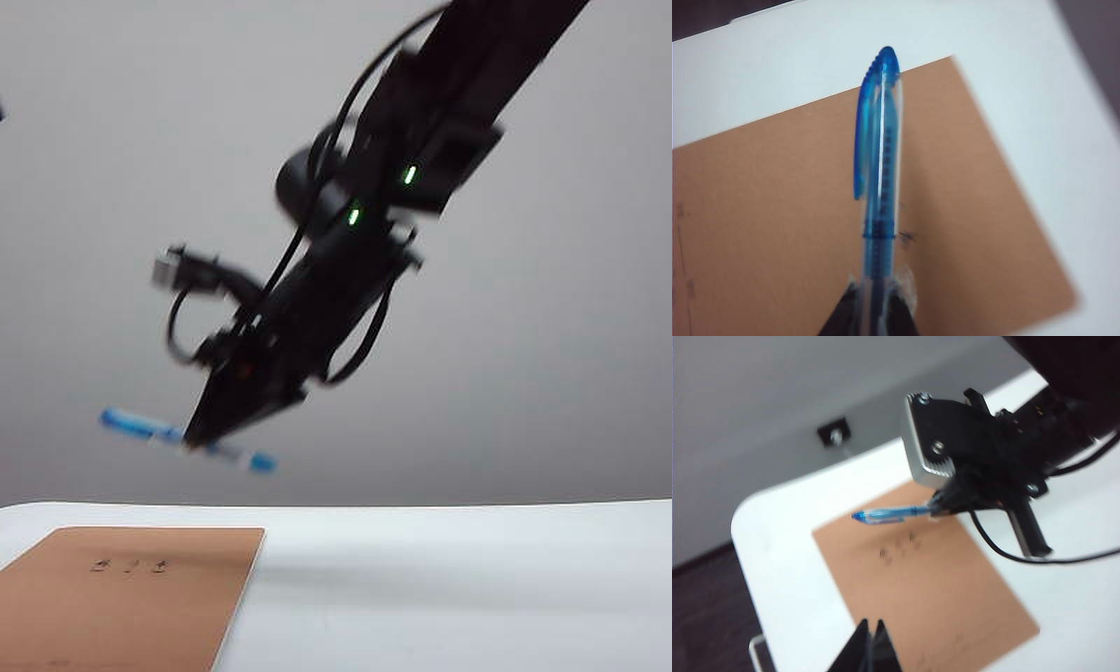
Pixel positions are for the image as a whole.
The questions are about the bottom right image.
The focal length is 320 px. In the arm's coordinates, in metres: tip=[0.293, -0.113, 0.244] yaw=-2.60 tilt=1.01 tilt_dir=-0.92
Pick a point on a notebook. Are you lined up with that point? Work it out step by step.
Notebook: pixel (931, 595)
Where the gripper would land if lowered straight down: (934, 666)
Offset right in the image ≈ -0.001 m
Offset up in the image ≈ 0.073 m
Image right, in the arm's axes = (cos(yaw), sin(yaw)) = (cos(-2.60), sin(-2.60)) = (-0.857, -0.516)
Image up, in the arm's axes = (-sin(yaw), cos(yaw)) = (0.516, -0.857)
Move = offset right × image right + offset up × image up = -0.001 × (-0.857, -0.516) + 0.073 × (0.516, -0.857) = (0.039, -0.062) m
Target = tip + move = (0.293, -0.113) + (0.039, -0.062) = (0.332, -0.175) m
Distance to move = √(0.039² + (-0.062)²) = 0.073 m
Lined up (within 0.02 m)? 0.073 ≥ 0.02, so no
